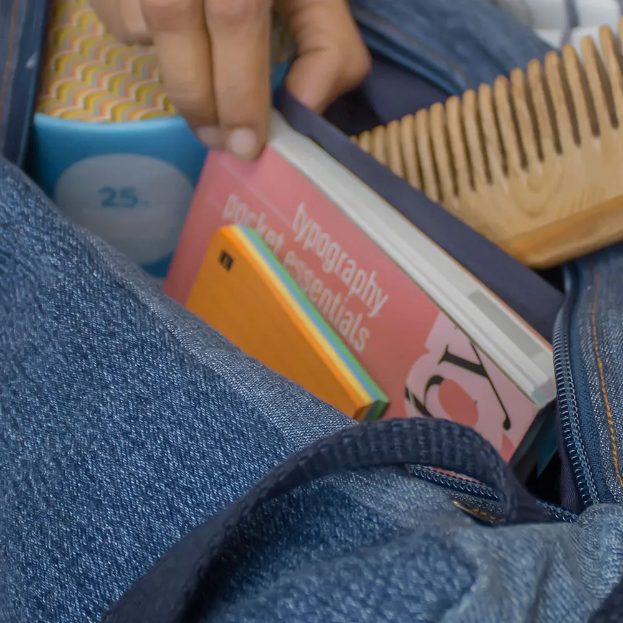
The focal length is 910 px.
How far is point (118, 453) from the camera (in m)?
0.273
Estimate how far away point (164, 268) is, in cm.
44.4
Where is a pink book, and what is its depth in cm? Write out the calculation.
Location: (358, 296)
Opposite edges: (202, 174), (526, 433)
Span in pixels = √((526 - 202)² + (433 - 174)²) = 415 px
Physical span ≈ 16.1 cm
Depth = focal length × physical span / span in pixels = 910 × 16.1 / 415 = 35.3 cm
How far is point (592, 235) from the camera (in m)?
0.340
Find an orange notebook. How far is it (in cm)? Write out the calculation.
Location: (278, 323)
Opposite edges: (207, 252), (377, 418)
Span in pixels = √((377 - 207)² + (418 - 252)²) = 238 px
Physical span ≈ 9.4 cm
Depth = focal length × physical span / span in pixels = 910 × 9.4 / 238 = 35.9 cm
